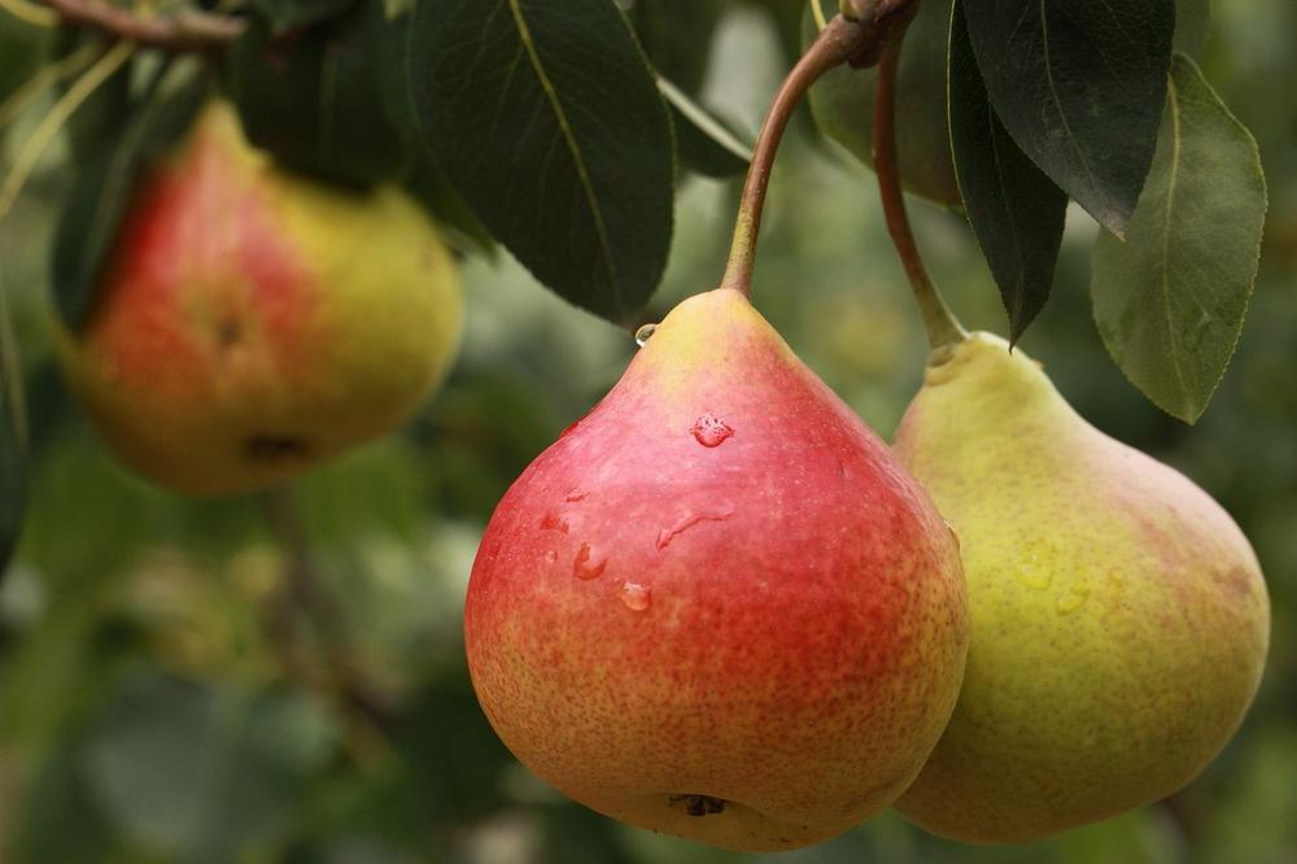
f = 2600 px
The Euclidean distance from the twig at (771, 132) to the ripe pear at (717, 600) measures 3.1 in.
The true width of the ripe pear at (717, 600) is 3.0 in.
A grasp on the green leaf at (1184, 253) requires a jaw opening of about 1.0 in.
